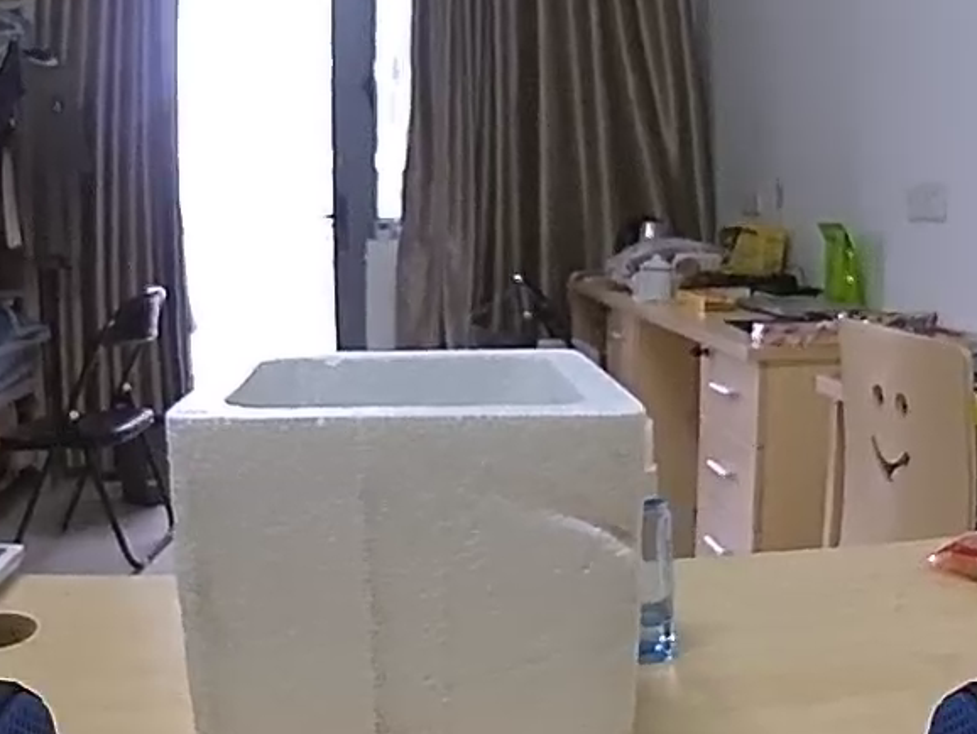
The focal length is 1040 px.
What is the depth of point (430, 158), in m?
3.69
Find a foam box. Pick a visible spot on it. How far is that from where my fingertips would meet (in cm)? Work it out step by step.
Where the fingertips would meet: at (487, 655), depth ≈ 13.1 cm
Foam box: at (401, 538), depth ≈ 37.4 cm
Ahead = object depth − fingertip depth = 37.4 − 13.1 = 24.3 cm
Right of the fingertips ≈ -3.1 cm
Down from the fingertips ≈ 2.1 cm
Distance = √(ahead² + right² + down²) = √(24.3² + (-3.1)² + 2.1²) = 24.6 cm
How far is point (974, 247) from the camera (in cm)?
198.4
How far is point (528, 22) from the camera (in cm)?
366.2
